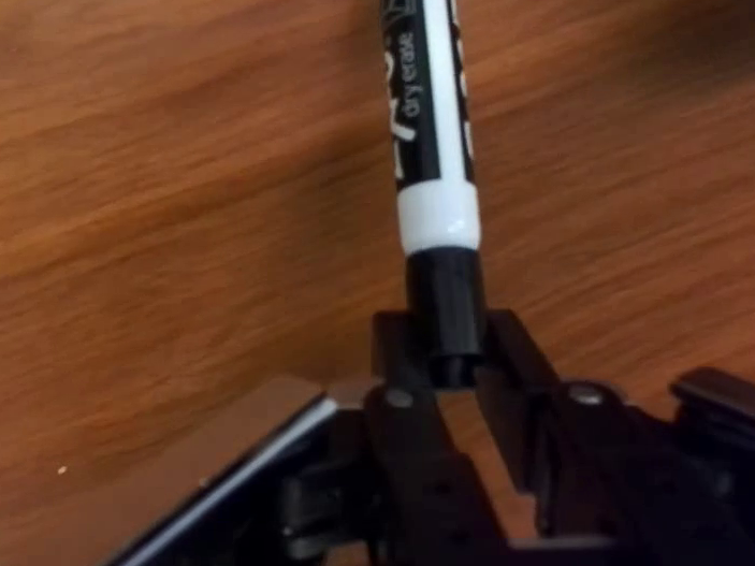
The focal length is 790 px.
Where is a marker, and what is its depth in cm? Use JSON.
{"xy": [426, 82], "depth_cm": 16.7}
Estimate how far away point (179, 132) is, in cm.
21.0
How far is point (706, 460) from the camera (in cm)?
11.6
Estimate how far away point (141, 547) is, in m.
0.092
